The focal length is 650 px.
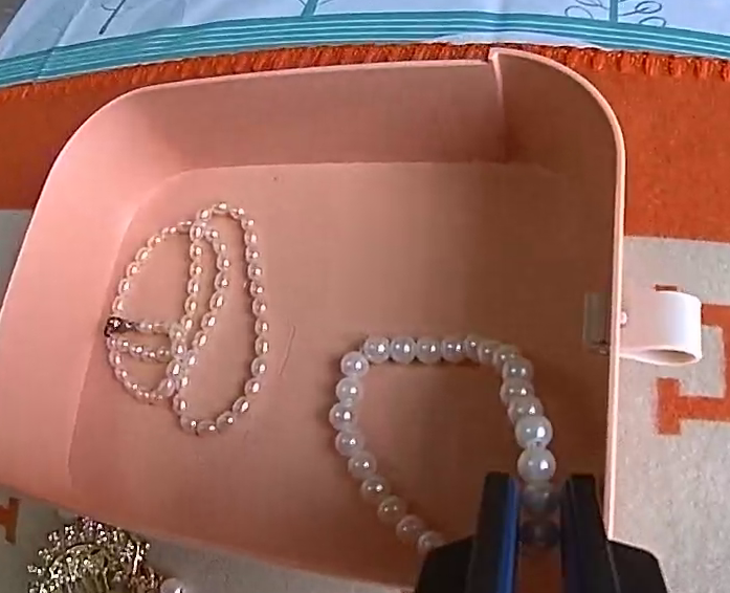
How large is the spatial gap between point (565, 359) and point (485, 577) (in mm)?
88

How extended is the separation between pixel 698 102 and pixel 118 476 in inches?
8.89

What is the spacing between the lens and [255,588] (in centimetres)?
16.7

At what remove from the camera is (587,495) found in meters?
0.103

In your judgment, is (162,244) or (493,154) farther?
(162,244)

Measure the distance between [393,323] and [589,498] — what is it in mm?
89

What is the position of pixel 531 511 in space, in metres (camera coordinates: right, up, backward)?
(0.031, -0.042, -0.117)

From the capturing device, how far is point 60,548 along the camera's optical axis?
189mm

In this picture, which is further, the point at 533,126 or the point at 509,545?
the point at 533,126

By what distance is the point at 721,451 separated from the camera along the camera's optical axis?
0.474ft

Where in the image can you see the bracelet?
[427,403]

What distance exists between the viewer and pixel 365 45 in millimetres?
234

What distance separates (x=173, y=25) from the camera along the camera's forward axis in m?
0.282

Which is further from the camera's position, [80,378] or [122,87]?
[122,87]

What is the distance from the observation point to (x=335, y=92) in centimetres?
18.0

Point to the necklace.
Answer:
(194,327)

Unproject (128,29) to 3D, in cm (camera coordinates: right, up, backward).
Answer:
(-12.8, 13.3, -29.3)

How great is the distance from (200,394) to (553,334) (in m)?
0.106

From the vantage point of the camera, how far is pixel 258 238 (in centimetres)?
20.6
